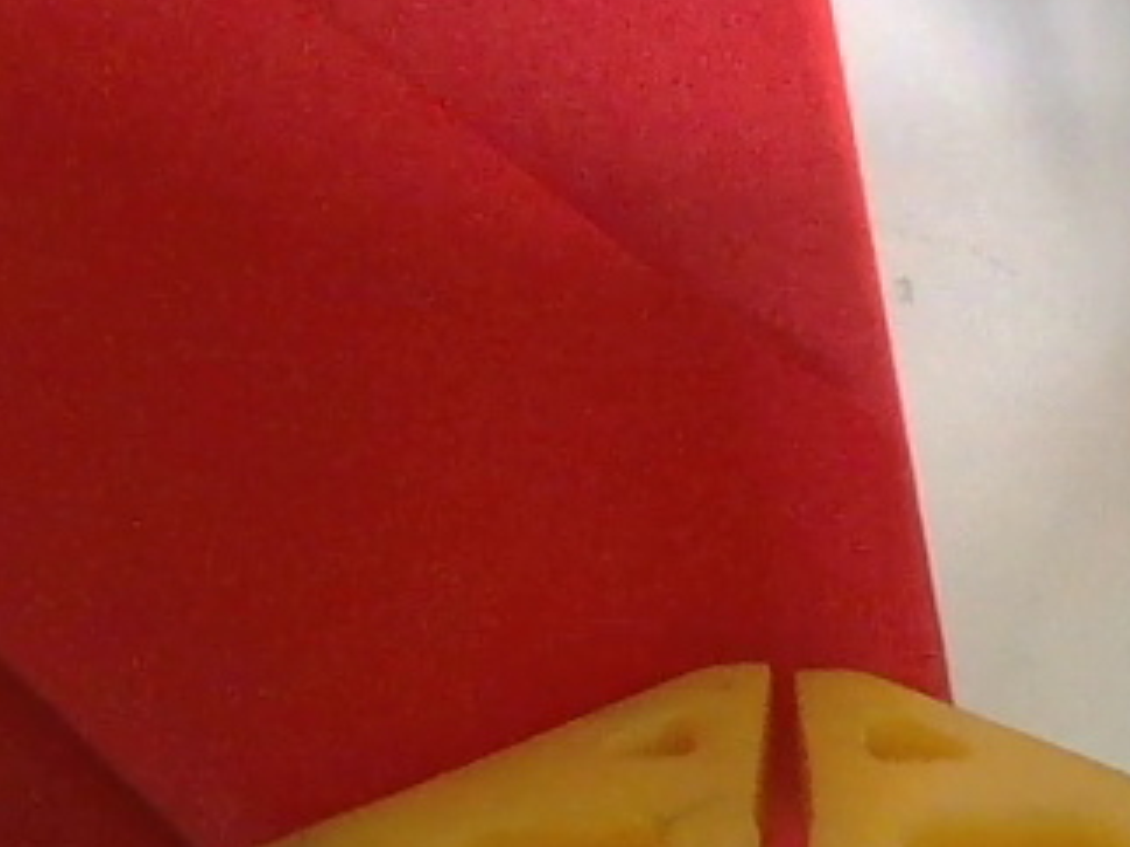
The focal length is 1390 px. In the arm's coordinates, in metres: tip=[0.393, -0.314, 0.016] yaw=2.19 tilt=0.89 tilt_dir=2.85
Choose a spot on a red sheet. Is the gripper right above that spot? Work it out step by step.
Red sheet: at (253, 208)
Spot straight below the gripper: (716, 715)
Error right in the picture ~ -0.035 m
Error up in the picture ~ 0.035 m
Picture right, in the arm's axes = (cos(yaw), sin(yaw)) = (cos(2.19), sin(2.19)) = (-0.580, 0.814)
Picture up, in the arm's axes = (-sin(yaw), cos(yaw)) = (-0.814, -0.580)
Move = error right * picture right + error up * picture up = -0.035 * (-0.580, 0.814) + 0.035 * (-0.814, -0.580) = (-0.008, -0.049) m
New position = tip + move = (0.393, -0.314) + (-0.008, -0.049) = (0.385, -0.363) m
Distance to move = sqrt((-0.008)**2 + (-0.049)**2) = 0.050 m
Lined up (within 0.02 m)? 0.050 >= 0.02, so no
